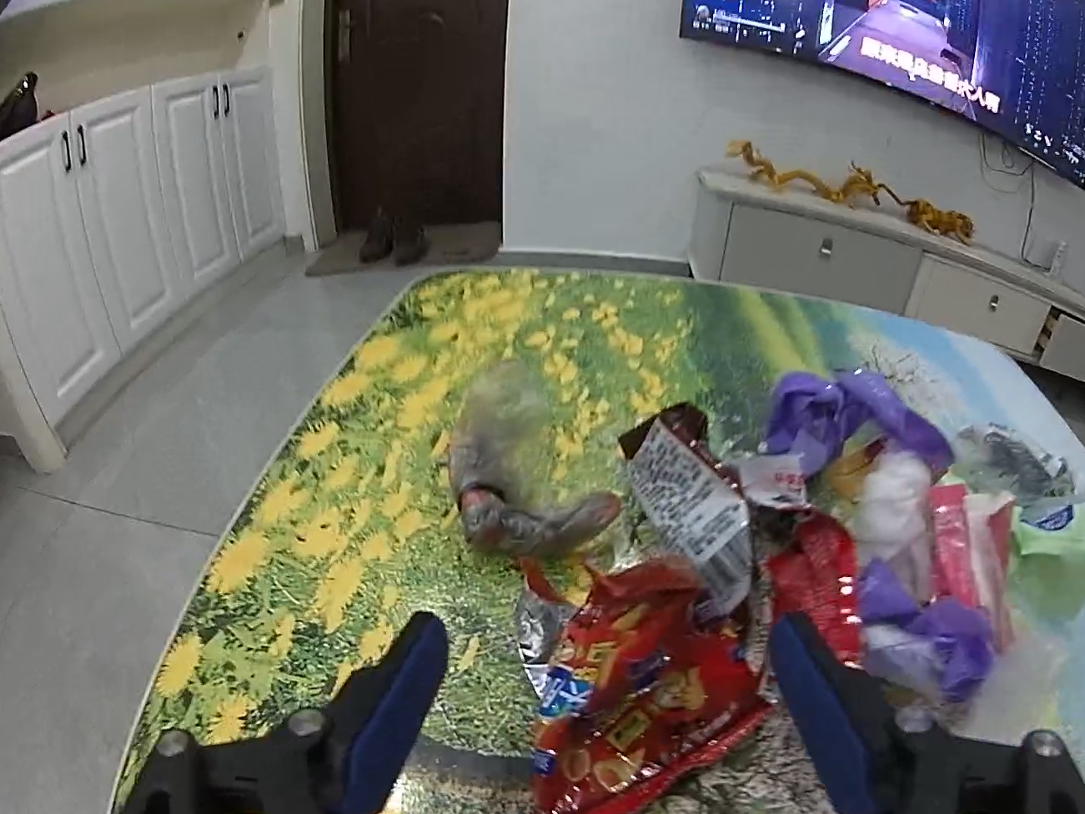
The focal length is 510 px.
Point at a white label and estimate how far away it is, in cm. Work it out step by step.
Location: (685, 491)
Edge pixels: (659, 542), (732, 485)
Span in pixels = sqrt((732 - 659)^2 + (542 - 485)^2) = 93 px
True span: about 3.4 cm
Distance = focal length * true span / span in pixels = 510 * 3.4 / 93 = 18.6 cm
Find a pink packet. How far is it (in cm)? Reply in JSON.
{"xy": [967, 550], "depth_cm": 17.5}
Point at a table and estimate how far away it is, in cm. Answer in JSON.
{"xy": [301, 500], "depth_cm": 20.9}
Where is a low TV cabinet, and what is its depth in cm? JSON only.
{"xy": [909, 268], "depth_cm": 118.5}
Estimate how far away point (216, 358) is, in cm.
117.6
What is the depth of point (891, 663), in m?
0.146
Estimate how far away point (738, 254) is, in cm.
121.5
